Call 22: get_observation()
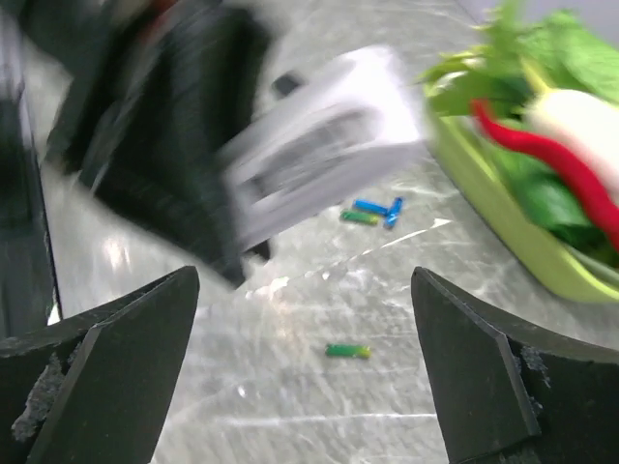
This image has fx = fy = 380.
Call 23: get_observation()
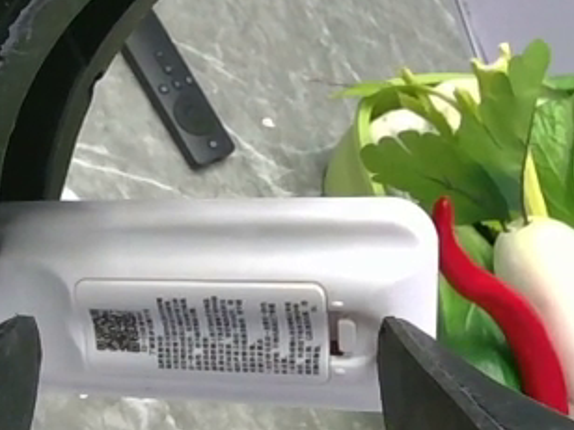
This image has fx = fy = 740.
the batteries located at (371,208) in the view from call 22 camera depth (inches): 18
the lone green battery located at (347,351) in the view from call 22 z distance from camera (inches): 15
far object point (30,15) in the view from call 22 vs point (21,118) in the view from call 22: point (21,118) in the view from call 22
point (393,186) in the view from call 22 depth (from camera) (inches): 19
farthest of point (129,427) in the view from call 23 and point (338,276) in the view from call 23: point (129,427) in the view from call 23
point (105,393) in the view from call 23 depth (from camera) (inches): 7
